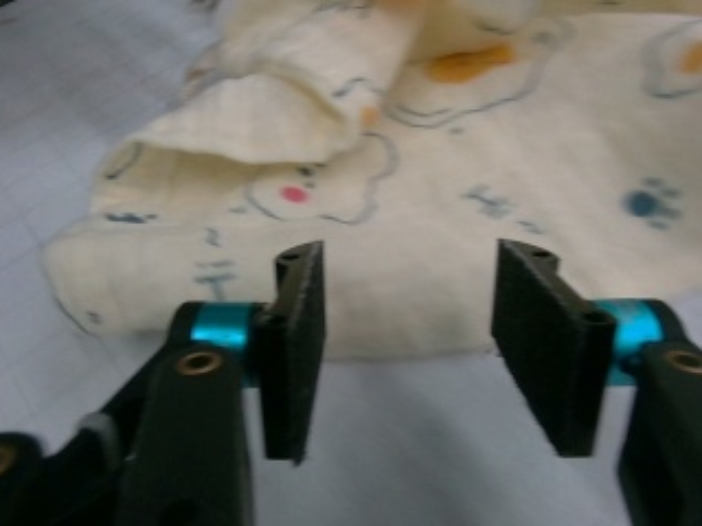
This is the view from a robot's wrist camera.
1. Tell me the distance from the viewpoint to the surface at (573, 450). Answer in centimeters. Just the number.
7.1
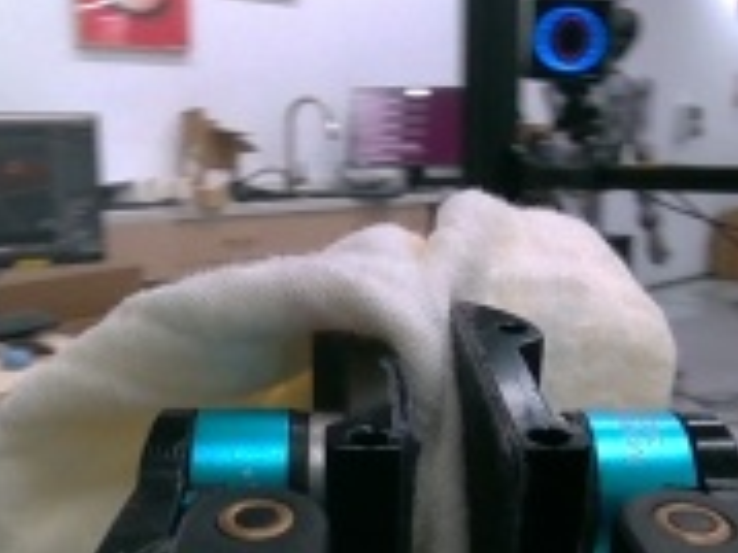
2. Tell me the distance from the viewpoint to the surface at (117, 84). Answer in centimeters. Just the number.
320.0
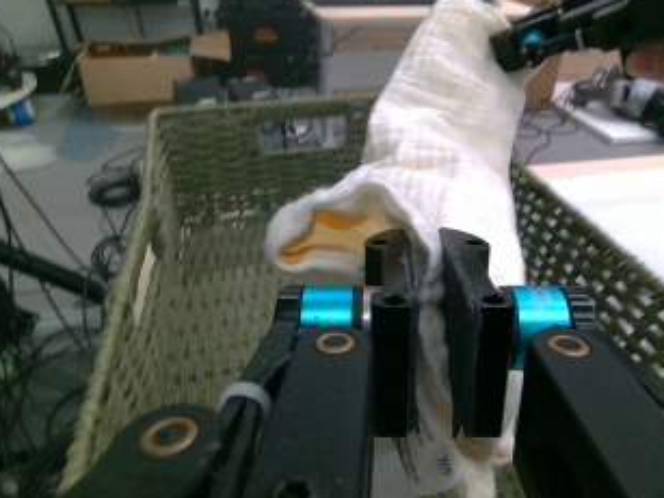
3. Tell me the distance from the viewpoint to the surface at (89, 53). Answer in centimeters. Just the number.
245.7
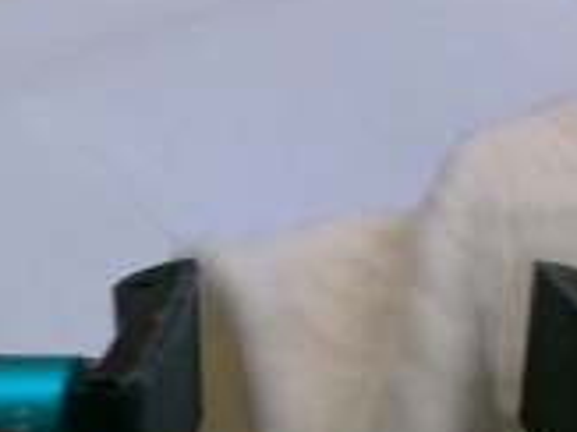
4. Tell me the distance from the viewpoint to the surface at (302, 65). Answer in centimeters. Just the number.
32.2
